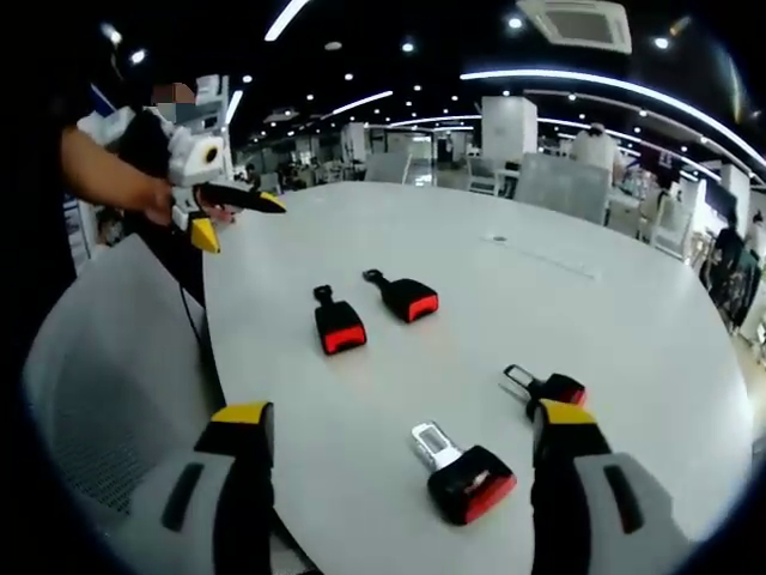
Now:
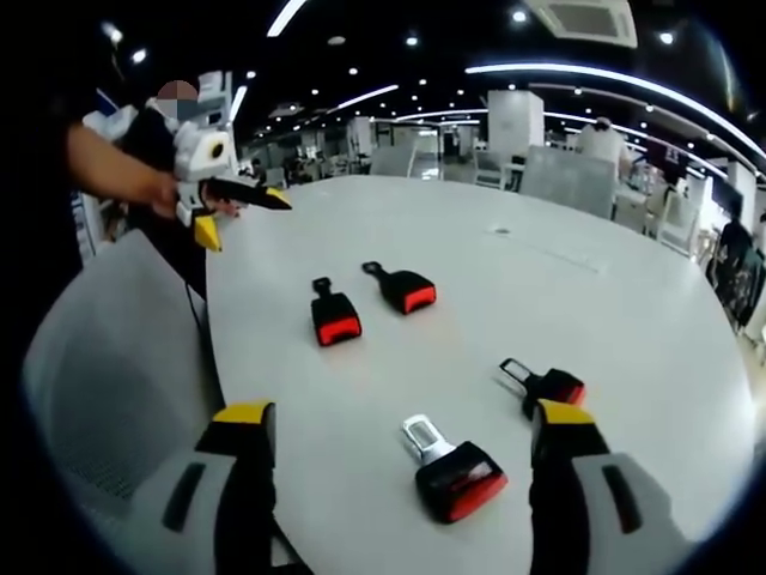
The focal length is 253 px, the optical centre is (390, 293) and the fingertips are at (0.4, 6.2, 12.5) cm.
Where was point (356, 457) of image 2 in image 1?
[366, 464]
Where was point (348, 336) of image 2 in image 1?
[354, 344]
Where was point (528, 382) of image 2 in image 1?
[531, 387]
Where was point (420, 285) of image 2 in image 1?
[423, 294]
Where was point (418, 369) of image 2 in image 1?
[423, 376]
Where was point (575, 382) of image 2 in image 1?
[576, 386]
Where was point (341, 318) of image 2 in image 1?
[346, 326]
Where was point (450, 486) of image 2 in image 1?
[463, 489]
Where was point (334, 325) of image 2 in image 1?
[339, 333]
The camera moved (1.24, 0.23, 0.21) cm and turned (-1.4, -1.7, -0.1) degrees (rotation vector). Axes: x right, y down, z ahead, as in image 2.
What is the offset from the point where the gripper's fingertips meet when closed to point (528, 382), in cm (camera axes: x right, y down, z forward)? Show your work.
Match in image 1: (531, 387)
Lens distortion: too large to triangulate
Depth by eye ≈ 18.8 cm
Right of the camera ≈ 12.0 cm
Down from the camera ≈ 7.8 cm
Offset = (right, down, depth) - fingertips = (12.0, 7.8, 18.8) - (0.4, 6.2, 12.5) = (11.6, 1.6, 6.3) cm
If I closed now, would that point be between the fingertips? no
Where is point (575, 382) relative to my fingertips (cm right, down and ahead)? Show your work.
Match in image 1: (576, 386)
Lens distortion: too large to triangulate
Depth by eye ≈ 16.0 cm
Right of the camera ≈ 15.4 cm
Down from the camera ≈ 7.5 cm
Offset = (right, down, depth) - fingertips = (15.4, 7.5, 16.0) - (0.4, 6.2, 12.5) = (15.0, 1.3, 3.5) cm
If I closed now, would that point be between the fingertips? no
